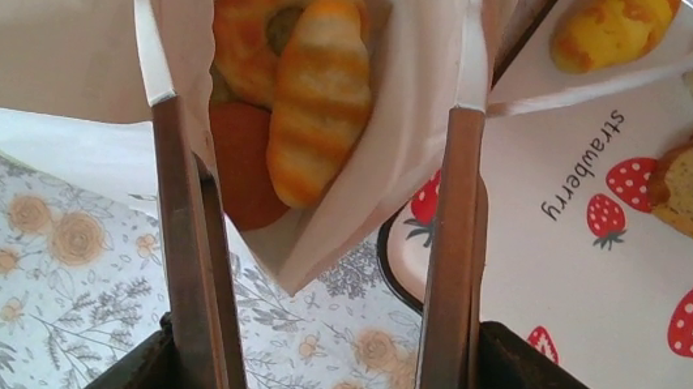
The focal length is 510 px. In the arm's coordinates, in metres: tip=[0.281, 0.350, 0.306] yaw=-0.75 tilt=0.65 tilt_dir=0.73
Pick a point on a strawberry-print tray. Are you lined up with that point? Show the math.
Strawberry-print tray: pixel (612, 293)
Going straight down, the gripper lands at: (299, 292)
Error right in the image ≈ 0.245 m
Error up in the image ≈ -0.004 m
Image right, in the arm's axes = (cos(yaw), sin(yaw)) = (cos(-0.75), sin(-0.75)) = (0.732, -0.682)
Image up, in the arm's axes = (-sin(yaw), cos(yaw)) = (0.682, 0.732)
Move = error right × image right + error up × image up = 0.245 × (0.732, -0.682) + (-0.004) × (0.682, 0.732) = (0.177, -0.170) m
Target = tip + move = (0.281, 0.350) + (0.177, -0.170) = (0.458, 0.180) m
Distance to move = √(0.177² + (-0.170)²) = 0.245 m
Lined up (within 0.02 m)? 0.245 ≥ 0.02, so no
